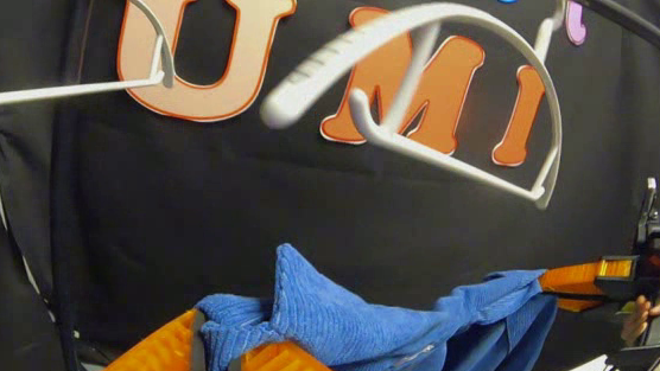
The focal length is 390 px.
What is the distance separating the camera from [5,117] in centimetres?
51.0

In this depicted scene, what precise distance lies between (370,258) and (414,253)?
0.433ft

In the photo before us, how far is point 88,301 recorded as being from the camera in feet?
2.806

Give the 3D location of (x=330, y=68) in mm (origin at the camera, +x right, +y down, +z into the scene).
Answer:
(1, -41, 115)

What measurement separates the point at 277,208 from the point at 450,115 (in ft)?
1.473

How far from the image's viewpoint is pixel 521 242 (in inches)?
46.97

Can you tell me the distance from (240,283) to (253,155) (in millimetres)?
388

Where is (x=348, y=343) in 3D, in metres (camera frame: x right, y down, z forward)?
(0.011, 0.072, 0.142)

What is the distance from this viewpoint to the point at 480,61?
801 millimetres

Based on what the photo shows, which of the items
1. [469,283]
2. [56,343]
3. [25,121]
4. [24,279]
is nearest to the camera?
[25,121]

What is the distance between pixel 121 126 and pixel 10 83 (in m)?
0.248

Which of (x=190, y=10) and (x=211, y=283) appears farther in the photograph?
(x=211, y=283)

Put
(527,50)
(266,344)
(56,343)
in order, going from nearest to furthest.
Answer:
(266,344)
(527,50)
(56,343)

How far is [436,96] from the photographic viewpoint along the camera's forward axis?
785 millimetres

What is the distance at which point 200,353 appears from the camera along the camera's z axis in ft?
0.350

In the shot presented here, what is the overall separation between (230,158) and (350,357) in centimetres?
61.2

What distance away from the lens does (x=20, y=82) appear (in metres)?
0.501

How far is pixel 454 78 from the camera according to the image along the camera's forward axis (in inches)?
30.94

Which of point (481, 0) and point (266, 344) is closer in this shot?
point (266, 344)

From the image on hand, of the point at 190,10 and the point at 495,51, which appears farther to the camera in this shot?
the point at 495,51

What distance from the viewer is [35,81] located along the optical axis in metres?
0.513

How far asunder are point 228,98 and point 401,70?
1.143 feet

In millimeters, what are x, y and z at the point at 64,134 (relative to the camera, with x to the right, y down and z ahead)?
(-186, -36, 219)
